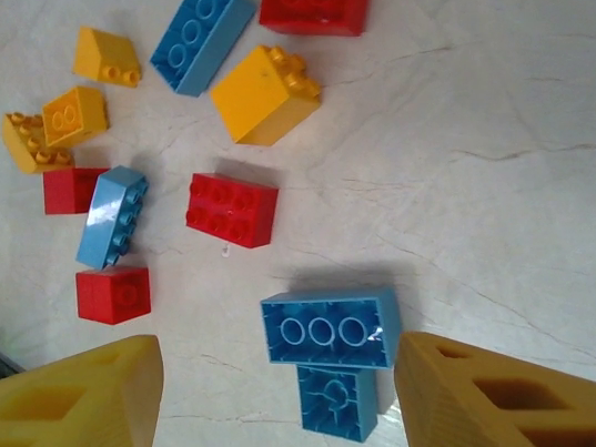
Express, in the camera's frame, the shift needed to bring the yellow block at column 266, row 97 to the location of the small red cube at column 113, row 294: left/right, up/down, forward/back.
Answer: 9.9 centimeters left, then 11.0 centimeters down, then 7.5 centimeters forward
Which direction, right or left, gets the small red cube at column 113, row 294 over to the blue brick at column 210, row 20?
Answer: Right
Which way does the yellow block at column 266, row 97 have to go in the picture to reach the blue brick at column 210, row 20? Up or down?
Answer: Up
